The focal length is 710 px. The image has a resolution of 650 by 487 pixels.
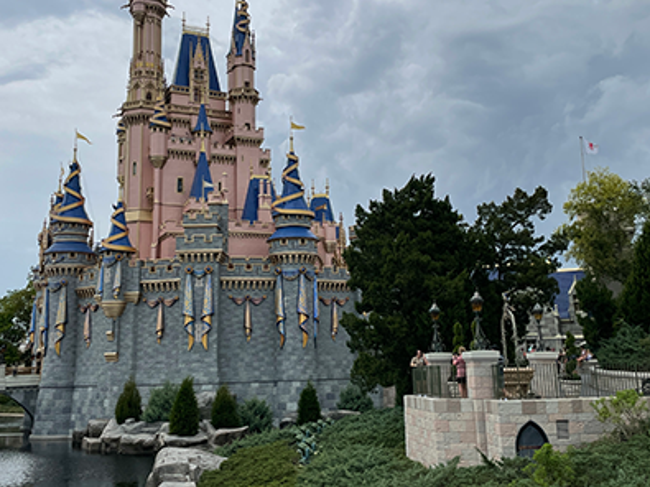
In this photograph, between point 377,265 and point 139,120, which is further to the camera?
point 139,120

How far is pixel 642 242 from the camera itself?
3055cm

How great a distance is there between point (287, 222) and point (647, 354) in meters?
24.4

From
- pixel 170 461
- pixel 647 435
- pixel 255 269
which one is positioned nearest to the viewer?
pixel 647 435

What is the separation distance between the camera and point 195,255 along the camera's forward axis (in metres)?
43.1

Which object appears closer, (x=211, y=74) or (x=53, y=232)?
(x=53, y=232)

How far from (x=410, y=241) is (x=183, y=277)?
796 inches

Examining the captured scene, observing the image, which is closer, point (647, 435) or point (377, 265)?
point (647, 435)

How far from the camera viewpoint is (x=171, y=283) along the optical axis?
44.0m

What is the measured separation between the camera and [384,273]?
2659 centimetres

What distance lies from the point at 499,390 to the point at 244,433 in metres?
23.9

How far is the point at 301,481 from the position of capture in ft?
63.5

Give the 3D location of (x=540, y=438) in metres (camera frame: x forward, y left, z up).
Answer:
(15.90, -4.74, -4.28)

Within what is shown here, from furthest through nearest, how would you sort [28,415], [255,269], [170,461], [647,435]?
[28,415], [255,269], [170,461], [647,435]

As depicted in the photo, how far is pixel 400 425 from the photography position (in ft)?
79.3

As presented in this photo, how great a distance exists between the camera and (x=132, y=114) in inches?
2162

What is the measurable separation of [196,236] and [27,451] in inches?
608

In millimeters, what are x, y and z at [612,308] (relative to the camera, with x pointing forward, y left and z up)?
(31689, -12721, -2859)

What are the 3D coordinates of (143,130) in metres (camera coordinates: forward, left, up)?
(55.15, 14.10, 8.78)

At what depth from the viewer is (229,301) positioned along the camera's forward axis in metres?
44.5

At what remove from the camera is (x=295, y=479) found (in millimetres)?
20612

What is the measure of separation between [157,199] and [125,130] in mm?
6639

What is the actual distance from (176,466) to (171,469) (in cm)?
22
